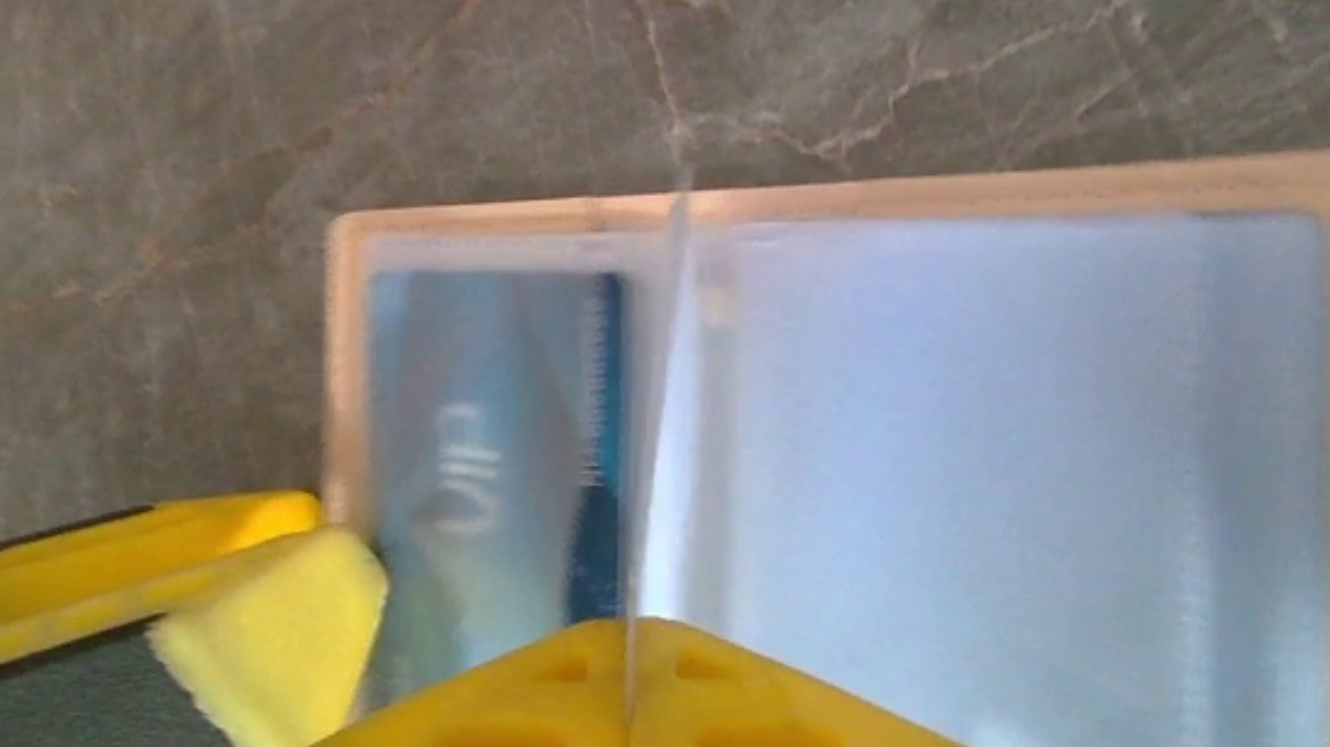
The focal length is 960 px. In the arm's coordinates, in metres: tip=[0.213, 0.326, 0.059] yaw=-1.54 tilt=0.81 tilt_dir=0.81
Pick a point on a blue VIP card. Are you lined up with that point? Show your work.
Blue VIP card: pixel (499, 367)
Going straight down, the gripper lands at: (819, 598)
Offset right in the image ≈ -0.056 m
Offset up in the image ≈ 0.031 m
Image right, in the arm's axes = (cos(yaw), sin(yaw)) = (cos(-1.54), sin(-1.54)) = (0.031, -1.000)
Image up, in the arm's axes = (-sin(yaw), cos(yaw)) = (1.000, 0.031)
Move = offset right × image right + offset up × image up = -0.056 × (0.031, -1.000) + 0.031 × (1.000, 0.031) = (0.029, 0.057) m
Goal = tip + move = (0.213, 0.326) + (0.029, 0.057) = (0.242, 0.383) m
Length of the move = √(0.029² + 0.057²) = 0.064 m
Lined up (within 0.02 m)? 0.064 ≥ 0.02, so no
